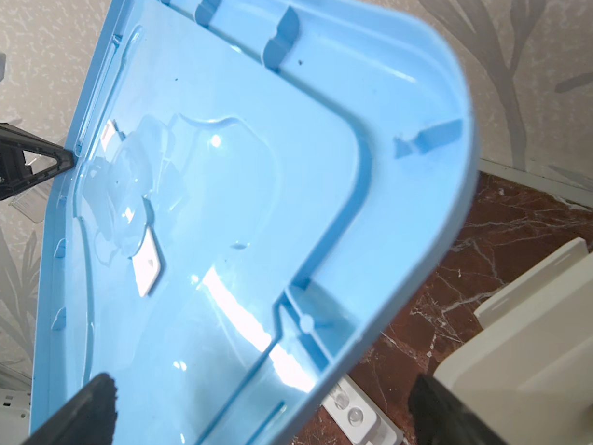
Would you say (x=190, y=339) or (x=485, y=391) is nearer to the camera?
(x=190, y=339)

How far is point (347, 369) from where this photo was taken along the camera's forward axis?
77mm

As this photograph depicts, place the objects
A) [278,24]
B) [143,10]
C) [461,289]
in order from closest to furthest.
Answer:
1. [278,24]
2. [143,10]
3. [461,289]

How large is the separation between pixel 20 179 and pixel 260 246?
34.1cm

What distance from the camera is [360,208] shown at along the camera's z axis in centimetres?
8.2

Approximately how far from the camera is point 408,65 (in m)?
0.08

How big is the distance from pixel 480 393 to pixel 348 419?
17.5 cm

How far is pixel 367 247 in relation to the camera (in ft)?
0.26

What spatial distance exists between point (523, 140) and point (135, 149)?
0.54 metres

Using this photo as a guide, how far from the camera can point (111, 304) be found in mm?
173

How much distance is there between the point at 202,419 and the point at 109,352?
0.09 meters

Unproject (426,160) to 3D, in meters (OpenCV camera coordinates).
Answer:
(0.027, -0.012, 0.072)

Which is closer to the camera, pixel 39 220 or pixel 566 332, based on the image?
pixel 566 332

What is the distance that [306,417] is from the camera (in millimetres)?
80

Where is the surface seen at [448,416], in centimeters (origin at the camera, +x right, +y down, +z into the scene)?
(3.4, 4.1, 8.1)

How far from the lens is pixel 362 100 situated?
8.6 cm

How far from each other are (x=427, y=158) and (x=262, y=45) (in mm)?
80

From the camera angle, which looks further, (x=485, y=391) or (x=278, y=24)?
(x=485, y=391)

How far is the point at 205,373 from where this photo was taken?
10.9 centimetres

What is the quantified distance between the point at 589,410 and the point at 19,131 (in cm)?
56.6

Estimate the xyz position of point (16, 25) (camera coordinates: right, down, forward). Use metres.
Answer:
(-0.493, -0.324, 0.502)

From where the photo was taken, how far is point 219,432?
96 mm

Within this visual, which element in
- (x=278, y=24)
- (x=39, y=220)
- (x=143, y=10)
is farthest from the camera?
(x=39, y=220)
